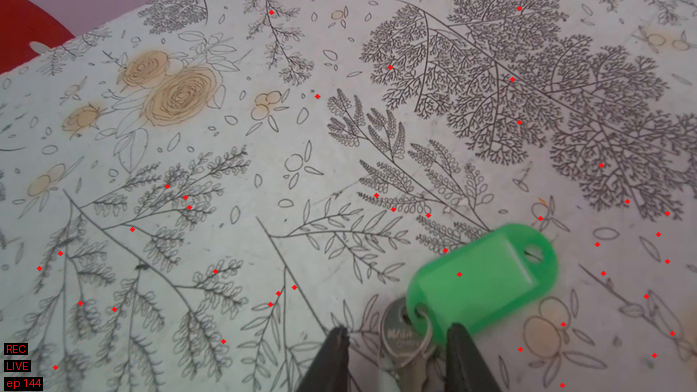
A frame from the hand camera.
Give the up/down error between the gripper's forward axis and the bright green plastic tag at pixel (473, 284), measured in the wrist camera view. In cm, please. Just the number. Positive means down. -0.6
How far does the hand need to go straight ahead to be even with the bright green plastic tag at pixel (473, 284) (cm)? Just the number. 1.5
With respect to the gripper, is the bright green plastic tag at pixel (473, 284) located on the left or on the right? right
